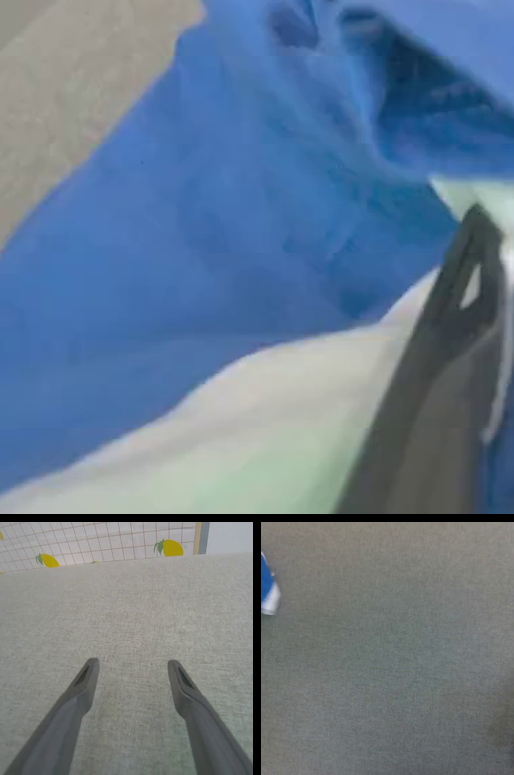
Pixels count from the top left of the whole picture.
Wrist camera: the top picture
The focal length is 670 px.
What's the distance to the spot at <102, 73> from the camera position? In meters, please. 0.218m
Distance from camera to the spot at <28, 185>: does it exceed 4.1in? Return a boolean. true
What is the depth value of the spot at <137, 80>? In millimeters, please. 213mm
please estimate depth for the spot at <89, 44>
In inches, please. 8.9in
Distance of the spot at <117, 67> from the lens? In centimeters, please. 21.8cm
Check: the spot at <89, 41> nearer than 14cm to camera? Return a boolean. false
